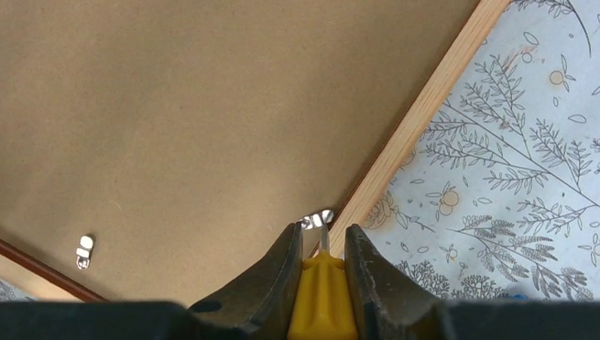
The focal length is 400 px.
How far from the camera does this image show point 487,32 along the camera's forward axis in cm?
21.8

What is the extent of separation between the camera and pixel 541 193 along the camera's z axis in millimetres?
242

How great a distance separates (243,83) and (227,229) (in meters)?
0.09

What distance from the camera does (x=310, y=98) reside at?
23.7 cm

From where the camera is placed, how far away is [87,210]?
0.25 meters

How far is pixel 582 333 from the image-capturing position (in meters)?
0.03

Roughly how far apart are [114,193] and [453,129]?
21.3 centimetres

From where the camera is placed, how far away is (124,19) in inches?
9.28

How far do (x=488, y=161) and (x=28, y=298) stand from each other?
315 millimetres

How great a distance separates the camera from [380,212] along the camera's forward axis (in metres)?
0.25

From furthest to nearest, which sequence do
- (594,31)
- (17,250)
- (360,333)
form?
(17,250), (594,31), (360,333)

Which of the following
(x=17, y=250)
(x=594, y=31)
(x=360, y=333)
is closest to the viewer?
(x=360, y=333)

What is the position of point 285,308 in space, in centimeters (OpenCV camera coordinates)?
(-0.3, 2.6, 7.3)

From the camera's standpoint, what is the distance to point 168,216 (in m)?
0.25

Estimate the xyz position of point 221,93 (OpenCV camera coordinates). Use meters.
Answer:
(-0.046, -0.045, 0.238)

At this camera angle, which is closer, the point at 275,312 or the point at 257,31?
the point at 275,312

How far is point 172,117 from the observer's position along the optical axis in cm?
24.1

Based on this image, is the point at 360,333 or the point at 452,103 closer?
the point at 360,333

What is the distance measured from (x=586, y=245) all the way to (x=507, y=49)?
0.14m

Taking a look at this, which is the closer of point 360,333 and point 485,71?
point 360,333

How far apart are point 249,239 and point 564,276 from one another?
208 millimetres

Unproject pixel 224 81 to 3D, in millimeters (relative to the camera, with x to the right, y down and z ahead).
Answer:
(-43, -52, 237)

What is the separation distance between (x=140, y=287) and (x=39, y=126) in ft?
0.38
